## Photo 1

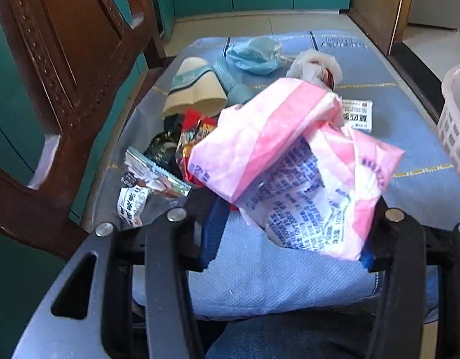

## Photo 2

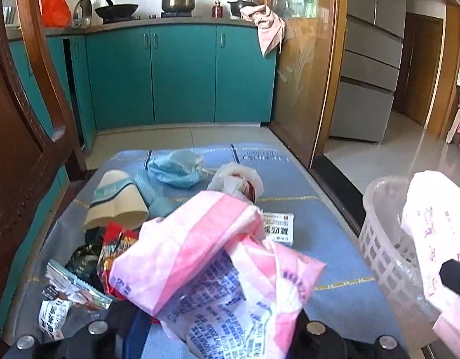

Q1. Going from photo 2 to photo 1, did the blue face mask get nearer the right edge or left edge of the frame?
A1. Right edge

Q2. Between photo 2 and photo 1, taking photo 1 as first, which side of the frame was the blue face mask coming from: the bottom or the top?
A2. The top

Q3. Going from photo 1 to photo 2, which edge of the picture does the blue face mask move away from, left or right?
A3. Right

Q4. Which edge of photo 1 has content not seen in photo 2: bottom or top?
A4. Bottom

